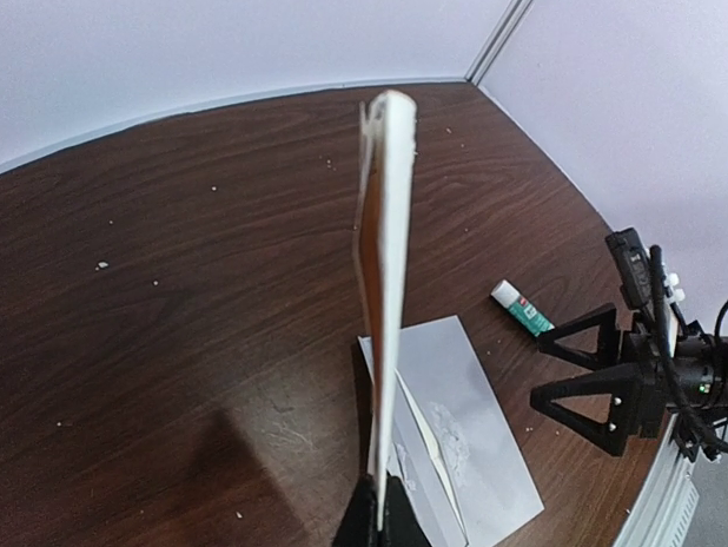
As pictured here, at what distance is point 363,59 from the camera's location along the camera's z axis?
0.580m

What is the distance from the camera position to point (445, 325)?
390 millimetres

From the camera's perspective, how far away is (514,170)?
61.0 cm

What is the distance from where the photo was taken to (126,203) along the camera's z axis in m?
0.342

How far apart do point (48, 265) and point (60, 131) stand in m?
0.184

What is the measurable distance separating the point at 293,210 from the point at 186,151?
0.473 feet

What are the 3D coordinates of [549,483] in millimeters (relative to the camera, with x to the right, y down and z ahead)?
(185, 209, 328)

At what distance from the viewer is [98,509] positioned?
203 millimetres

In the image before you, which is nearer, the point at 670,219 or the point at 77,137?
the point at 77,137

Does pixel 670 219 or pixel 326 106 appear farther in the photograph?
pixel 670 219

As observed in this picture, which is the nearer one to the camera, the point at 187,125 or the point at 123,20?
the point at 123,20

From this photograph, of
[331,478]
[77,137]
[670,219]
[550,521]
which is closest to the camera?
[331,478]

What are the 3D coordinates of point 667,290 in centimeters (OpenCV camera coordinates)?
(20.3, 1.0, 21.3)

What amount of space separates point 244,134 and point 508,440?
1.452ft

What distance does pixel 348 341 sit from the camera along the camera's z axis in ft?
1.136

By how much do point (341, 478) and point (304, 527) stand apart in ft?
0.160

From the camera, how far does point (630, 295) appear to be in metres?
0.233

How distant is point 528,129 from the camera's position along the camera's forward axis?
756 millimetres

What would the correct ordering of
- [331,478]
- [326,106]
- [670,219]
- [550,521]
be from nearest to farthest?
[331,478] → [550,521] → [326,106] → [670,219]

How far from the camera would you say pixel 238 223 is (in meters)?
0.373

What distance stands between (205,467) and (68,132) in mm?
397

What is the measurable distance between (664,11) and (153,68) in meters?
0.791

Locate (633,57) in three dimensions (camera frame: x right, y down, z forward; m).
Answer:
(0.477, -0.394, 0.528)
